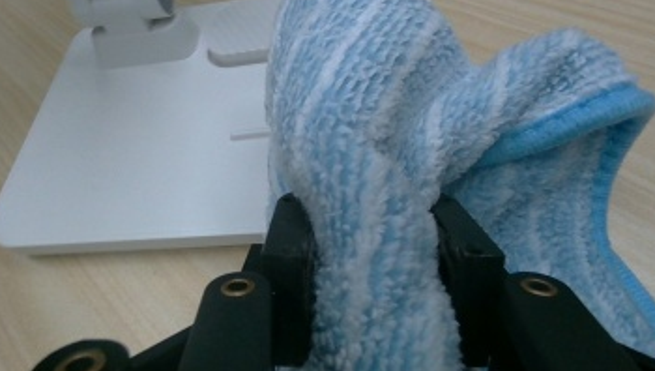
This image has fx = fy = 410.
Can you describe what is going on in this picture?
A black gripper is holding a fluffy blue and white striped cloth between its two jaws. Behind it, a flat white object with a raised part at the back sits on a pale wood-grain surface.

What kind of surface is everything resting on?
It is a light surface with a wood-grain look.

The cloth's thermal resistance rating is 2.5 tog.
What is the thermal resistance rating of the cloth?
The cloth's thermal resistance rating is 2.5 tog.

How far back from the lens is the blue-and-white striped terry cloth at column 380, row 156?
3.1 inches.

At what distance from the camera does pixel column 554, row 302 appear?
2.5 inches.

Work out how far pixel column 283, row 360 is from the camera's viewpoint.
2.8 inches.

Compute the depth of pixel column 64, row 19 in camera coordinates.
9.3 inches.

